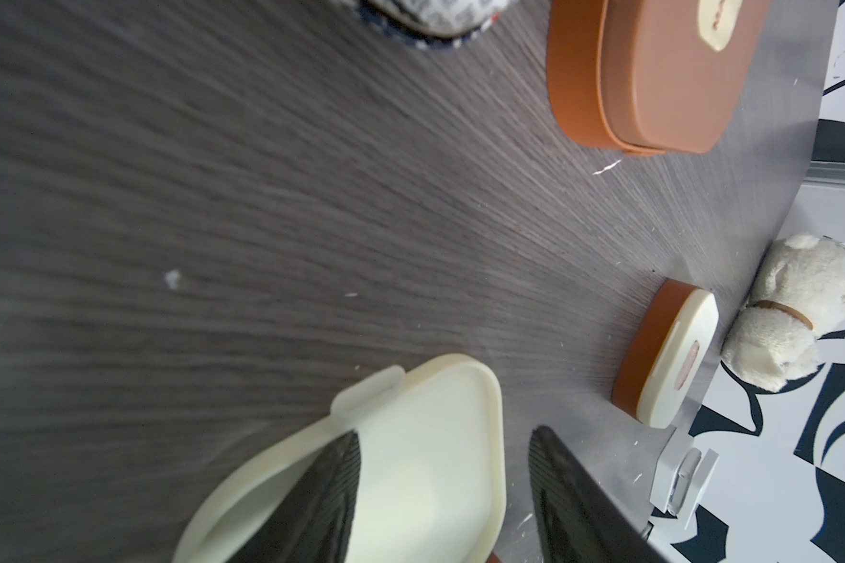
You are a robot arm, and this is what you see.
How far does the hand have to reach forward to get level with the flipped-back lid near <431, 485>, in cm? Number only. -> 1.4
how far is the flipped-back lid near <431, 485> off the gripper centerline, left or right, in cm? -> left: 0.2
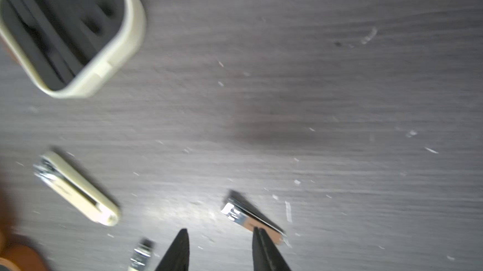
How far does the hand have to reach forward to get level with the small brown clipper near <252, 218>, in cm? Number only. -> 5.0
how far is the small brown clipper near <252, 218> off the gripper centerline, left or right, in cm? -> right: 2.0
